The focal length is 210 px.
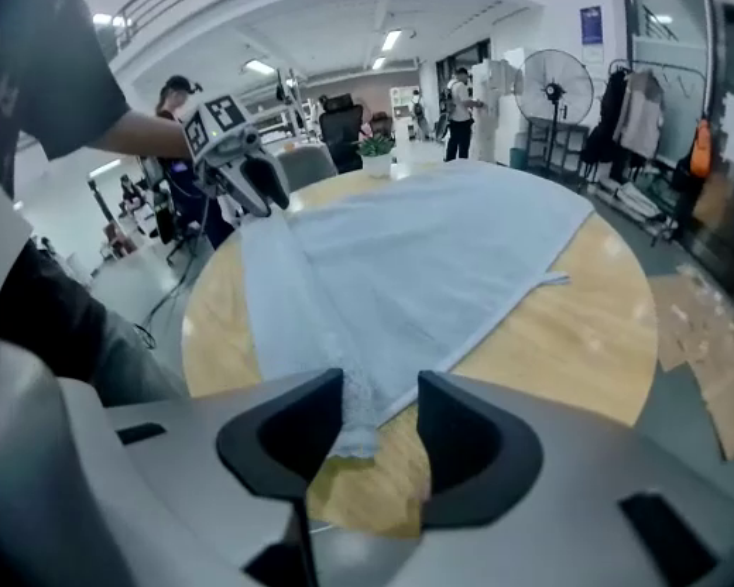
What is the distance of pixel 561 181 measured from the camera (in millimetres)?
1715

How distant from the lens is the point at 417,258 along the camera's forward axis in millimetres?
198

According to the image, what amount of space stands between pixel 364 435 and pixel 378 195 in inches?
12.47

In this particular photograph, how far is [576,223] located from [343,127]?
7.346 ft

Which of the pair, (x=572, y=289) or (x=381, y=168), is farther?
(x=381, y=168)

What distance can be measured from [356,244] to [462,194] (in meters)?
0.192

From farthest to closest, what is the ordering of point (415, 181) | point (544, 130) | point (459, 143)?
point (459, 143), point (544, 130), point (415, 181)

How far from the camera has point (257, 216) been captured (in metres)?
0.285

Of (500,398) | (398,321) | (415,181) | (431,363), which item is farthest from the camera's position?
(415,181)

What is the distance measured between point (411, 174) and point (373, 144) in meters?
0.098

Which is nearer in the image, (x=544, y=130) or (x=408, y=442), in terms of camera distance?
(x=408, y=442)

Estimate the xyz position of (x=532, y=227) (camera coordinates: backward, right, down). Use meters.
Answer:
(-0.202, 0.196, -0.074)

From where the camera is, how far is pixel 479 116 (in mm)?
2412

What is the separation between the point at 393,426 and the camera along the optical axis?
0.110 metres

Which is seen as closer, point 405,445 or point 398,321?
point 405,445

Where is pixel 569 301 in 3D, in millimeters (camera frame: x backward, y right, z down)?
(-133, 166, 11)

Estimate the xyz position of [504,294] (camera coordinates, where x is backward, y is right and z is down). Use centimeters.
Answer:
(-15.2, 11.0, 0.3)

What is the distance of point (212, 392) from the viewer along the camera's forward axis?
136mm

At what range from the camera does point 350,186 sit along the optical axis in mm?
386

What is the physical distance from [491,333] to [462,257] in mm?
84

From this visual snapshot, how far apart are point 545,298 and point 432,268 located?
0.101 metres

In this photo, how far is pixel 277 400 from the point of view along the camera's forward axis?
0.256 ft

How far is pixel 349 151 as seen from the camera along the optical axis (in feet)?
5.421
